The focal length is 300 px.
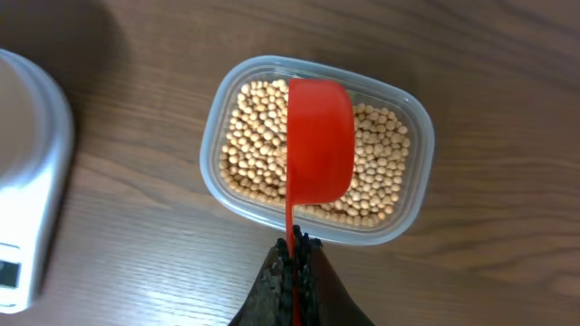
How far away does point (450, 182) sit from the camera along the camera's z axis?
0.915ft

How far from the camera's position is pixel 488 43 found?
0.29 m

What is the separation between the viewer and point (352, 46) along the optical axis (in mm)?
283

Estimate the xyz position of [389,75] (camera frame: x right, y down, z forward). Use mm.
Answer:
(98, -83, 282)

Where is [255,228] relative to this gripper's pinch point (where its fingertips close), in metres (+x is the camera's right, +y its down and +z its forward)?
(-0.030, 0.028, 0.179)

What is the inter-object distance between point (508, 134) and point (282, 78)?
0.23 m

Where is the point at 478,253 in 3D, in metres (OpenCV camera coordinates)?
(0.181, 0.087, 0.276)

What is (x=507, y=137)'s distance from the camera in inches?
11.09

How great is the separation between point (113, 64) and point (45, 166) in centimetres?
10.9

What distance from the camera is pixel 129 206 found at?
273 millimetres

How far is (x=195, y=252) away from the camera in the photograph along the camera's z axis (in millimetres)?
272

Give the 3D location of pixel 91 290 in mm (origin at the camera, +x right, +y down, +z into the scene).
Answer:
(-180, 119, 269)

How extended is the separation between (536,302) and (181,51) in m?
0.41

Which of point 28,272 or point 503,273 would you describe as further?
point 503,273

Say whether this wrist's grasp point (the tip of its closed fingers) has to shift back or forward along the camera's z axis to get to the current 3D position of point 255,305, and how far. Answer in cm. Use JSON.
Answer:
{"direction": "back", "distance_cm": 3.1}

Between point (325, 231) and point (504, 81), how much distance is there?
0.775 ft

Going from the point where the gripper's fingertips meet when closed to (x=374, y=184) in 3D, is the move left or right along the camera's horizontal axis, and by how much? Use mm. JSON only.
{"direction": "right", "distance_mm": 67}

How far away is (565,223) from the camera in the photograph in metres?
0.28

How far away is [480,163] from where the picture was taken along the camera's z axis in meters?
0.28

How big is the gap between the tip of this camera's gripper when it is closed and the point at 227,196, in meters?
0.12

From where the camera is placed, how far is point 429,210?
277 mm

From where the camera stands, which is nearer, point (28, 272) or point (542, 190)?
point (28, 272)

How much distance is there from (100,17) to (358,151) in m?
0.27

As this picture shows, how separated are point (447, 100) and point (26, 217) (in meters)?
0.39
